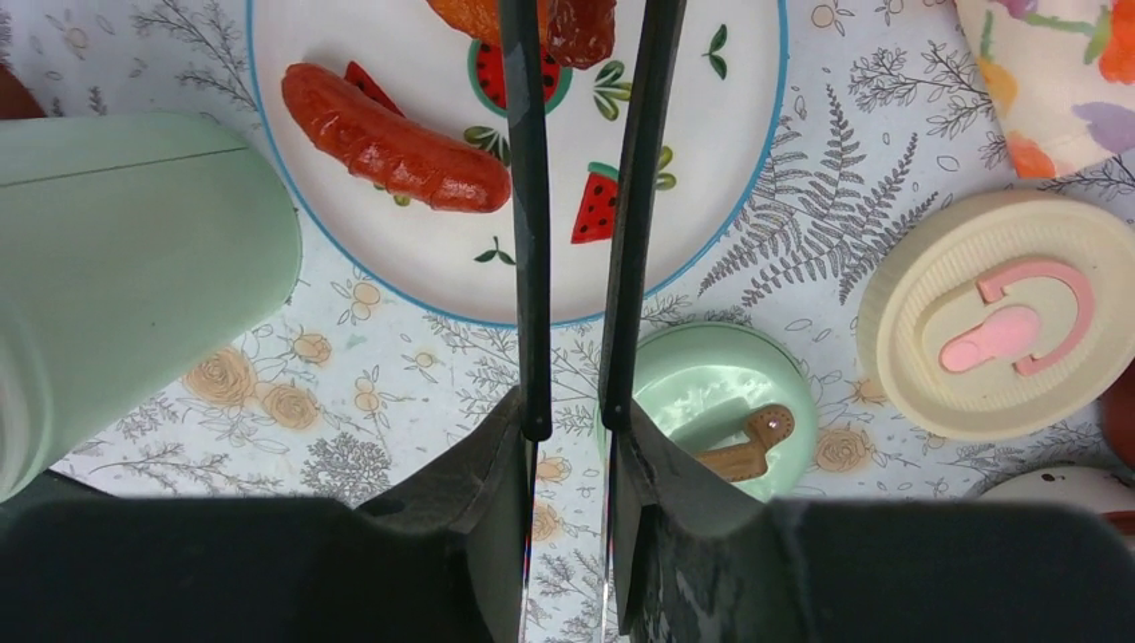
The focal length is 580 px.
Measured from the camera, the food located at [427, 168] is 222 millimeters away.
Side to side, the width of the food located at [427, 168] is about 27 millimeters.
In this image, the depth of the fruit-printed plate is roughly 261 millimeters.
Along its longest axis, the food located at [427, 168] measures 91 millimeters.
